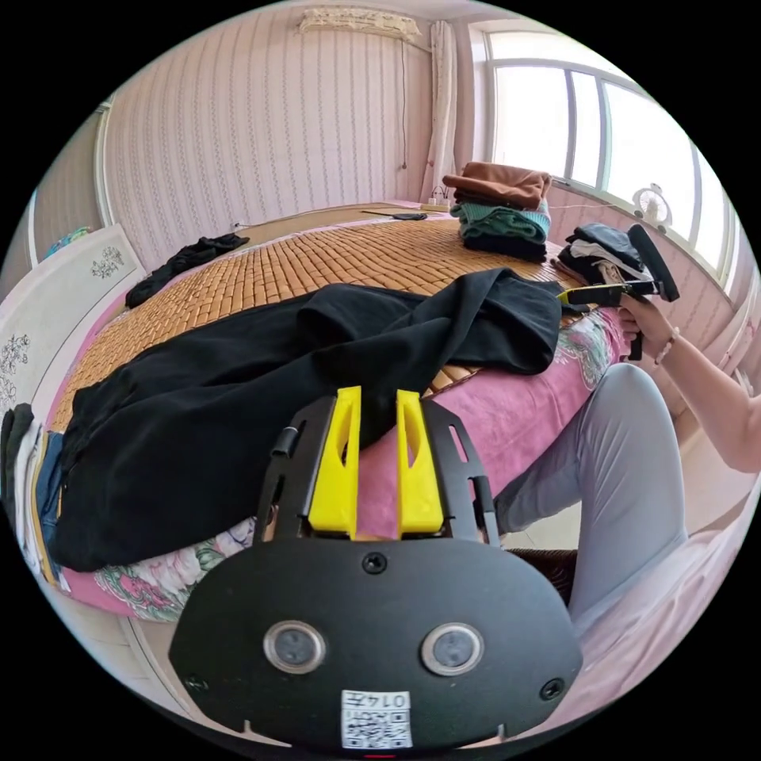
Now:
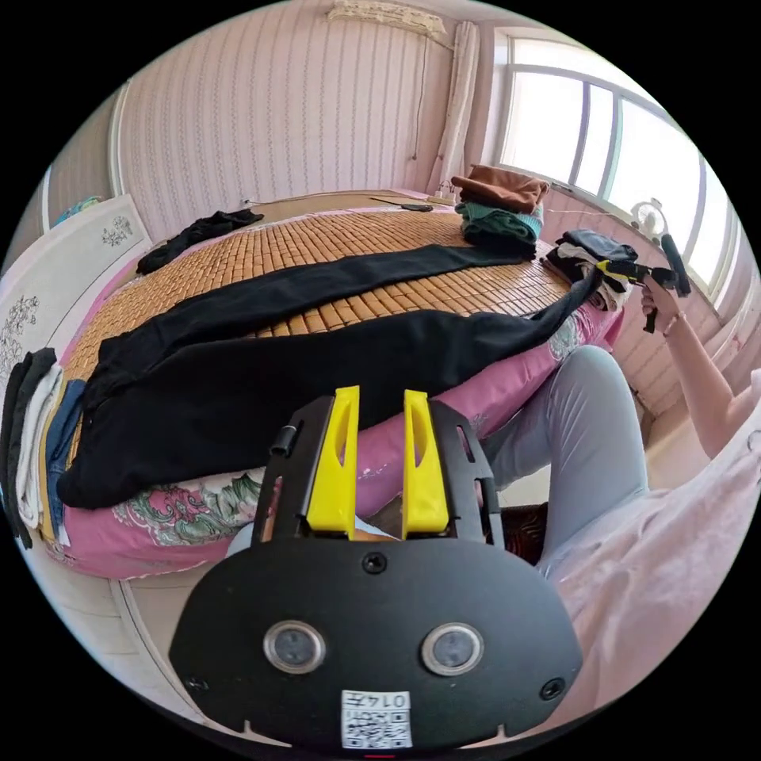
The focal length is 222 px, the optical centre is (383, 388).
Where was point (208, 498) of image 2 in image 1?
[170, 596]
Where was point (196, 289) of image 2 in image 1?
[165, 330]
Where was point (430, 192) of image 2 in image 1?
[424, 200]
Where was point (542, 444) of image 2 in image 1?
[571, 486]
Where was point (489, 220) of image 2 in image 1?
[490, 221]
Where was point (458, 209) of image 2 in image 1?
[454, 212]
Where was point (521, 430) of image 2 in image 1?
[545, 469]
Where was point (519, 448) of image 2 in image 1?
[544, 489]
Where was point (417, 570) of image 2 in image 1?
on the gripper
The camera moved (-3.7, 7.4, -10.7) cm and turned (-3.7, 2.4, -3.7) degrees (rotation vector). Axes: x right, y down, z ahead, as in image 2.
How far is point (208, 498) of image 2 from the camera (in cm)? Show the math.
Match in image 1: (170, 596)
Lens distortion: too large to triangulate
Depth by eye ≈ 21.5 cm
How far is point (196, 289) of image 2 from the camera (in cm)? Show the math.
Match in image 1: (165, 330)
Lens distortion: too large to triangulate
Depth by eye ≈ 47.9 cm
